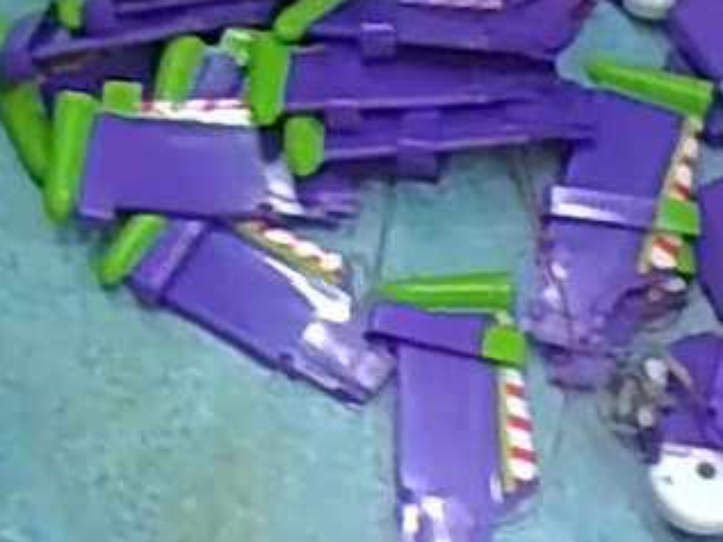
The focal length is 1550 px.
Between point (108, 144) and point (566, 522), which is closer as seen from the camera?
point (566, 522)

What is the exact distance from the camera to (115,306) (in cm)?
46.7

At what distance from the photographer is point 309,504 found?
0.432 metres

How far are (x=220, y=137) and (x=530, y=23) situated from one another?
9.8cm

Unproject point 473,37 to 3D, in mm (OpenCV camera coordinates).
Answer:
(33, -69, 457)

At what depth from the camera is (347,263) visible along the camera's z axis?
462 millimetres

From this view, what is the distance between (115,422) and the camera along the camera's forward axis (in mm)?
449

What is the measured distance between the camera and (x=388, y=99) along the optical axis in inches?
17.80

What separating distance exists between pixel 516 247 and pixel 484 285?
2.8 centimetres

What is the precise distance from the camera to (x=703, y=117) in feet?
1.468

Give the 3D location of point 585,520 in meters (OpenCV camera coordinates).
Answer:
(0.061, 0.068, 0.419)

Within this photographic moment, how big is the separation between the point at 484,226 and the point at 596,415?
0.072 meters

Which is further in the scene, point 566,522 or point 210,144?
point 210,144

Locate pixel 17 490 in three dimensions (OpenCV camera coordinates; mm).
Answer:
(-94, 61, 448)

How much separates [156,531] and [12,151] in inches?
5.30

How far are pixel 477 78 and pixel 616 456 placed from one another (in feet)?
0.383

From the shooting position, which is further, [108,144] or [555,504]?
[108,144]

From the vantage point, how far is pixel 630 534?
41.6 cm

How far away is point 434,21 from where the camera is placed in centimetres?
46.8

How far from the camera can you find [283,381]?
0.451 m

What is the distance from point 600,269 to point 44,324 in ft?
0.536
